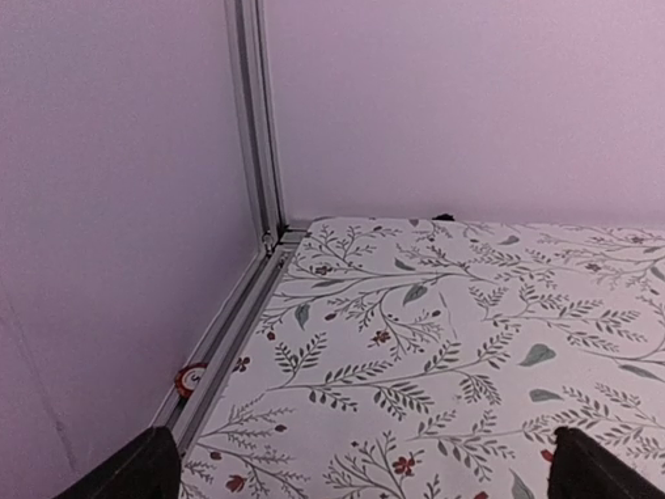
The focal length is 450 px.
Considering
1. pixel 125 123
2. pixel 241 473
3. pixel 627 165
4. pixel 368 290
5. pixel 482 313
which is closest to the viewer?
pixel 241 473

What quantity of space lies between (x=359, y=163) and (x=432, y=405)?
11.82 inches

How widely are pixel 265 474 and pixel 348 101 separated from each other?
1.213 feet

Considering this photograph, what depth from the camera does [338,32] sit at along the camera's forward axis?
0.42 m

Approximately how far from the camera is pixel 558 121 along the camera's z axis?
41.8cm

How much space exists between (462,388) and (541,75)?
323 millimetres

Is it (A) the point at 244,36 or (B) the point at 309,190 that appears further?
(B) the point at 309,190

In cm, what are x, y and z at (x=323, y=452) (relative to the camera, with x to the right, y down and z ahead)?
(-0.6, 12.0, 24.7)

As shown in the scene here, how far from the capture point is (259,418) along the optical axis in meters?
0.27

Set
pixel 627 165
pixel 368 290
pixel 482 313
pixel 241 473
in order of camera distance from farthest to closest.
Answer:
pixel 627 165 > pixel 368 290 > pixel 482 313 > pixel 241 473

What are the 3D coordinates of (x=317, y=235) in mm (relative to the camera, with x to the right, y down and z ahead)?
(-16, -15, 477)

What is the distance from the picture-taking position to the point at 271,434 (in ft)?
0.86

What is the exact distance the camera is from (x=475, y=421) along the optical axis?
0.26 m

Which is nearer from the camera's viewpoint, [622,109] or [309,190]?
[622,109]

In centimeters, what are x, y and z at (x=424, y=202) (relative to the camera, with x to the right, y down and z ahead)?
(10.5, -5.4, 49.9)

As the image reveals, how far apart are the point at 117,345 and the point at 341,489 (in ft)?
0.58

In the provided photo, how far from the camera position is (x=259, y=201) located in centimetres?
52.1

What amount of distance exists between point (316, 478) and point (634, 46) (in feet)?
1.59

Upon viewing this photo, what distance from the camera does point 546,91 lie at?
0.41m

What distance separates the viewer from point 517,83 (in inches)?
16.13

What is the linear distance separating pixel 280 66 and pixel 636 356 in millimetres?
439

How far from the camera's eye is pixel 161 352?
338 millimetres

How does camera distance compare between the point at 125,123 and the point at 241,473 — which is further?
the point at 125,123
